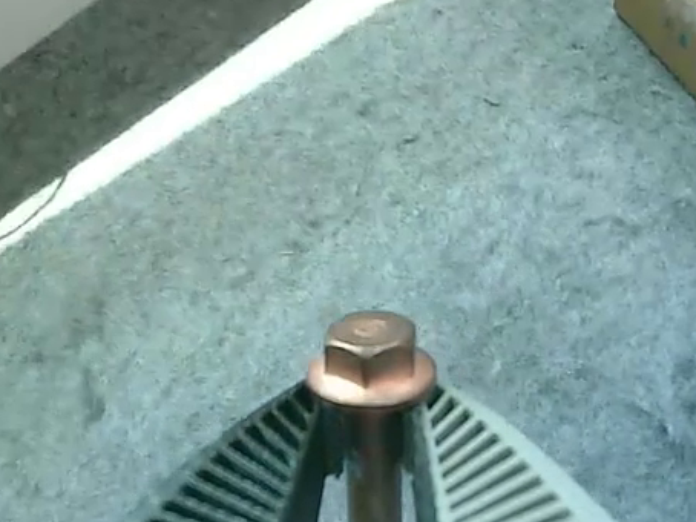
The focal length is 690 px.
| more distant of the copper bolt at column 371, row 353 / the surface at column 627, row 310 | surface at column 627, row 310 |
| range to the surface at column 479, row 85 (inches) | 12.9 |
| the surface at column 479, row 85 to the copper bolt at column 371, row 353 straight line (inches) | 9.8 |
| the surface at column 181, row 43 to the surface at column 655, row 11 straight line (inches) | 9.8 |
